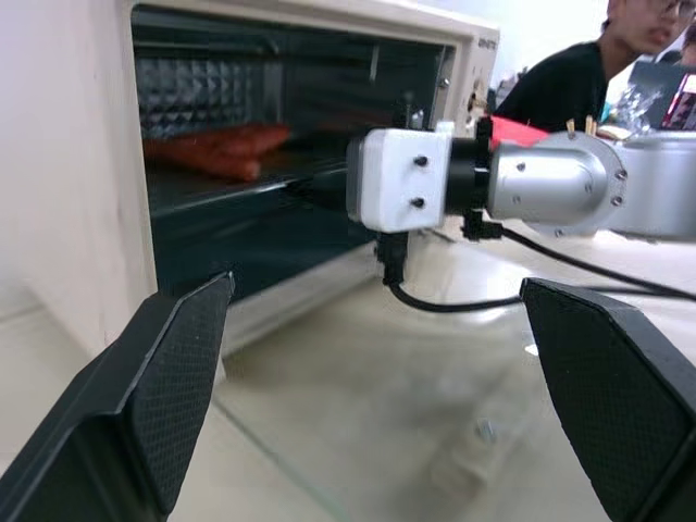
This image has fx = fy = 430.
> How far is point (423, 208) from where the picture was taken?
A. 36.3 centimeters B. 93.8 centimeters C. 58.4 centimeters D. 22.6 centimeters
D.
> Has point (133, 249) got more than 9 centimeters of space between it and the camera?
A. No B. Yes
B.
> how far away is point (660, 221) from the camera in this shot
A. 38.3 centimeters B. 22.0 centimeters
B.
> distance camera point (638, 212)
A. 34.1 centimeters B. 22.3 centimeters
B.
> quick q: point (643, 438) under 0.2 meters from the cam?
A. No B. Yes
B.
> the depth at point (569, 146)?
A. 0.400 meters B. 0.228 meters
B.
